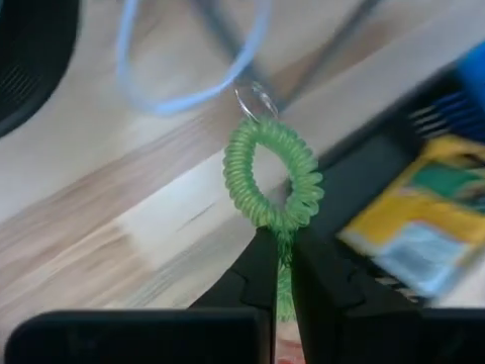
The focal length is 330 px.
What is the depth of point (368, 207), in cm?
24.9
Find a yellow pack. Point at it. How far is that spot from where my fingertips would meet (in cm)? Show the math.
Where the fingertips would meet: pixel (286, 242), depth: about 11.0 cm
Yellow pack: pixel (461, 191), depth: about 22.3 cm
Forward = object depth - fingertip depth = 22.3 - 11.0 = 11.3 cm
Right of the fingertips: about 13.1 cm
Down from the fingertips: about -1.5 cm
Distance = sqrt(forward^2 + right^2 + down^2) = sqrt(11.3^2 + 13.1^2 + (-1.5)^2) = 17.4 cm
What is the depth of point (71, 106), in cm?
21.7
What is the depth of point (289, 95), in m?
0.249
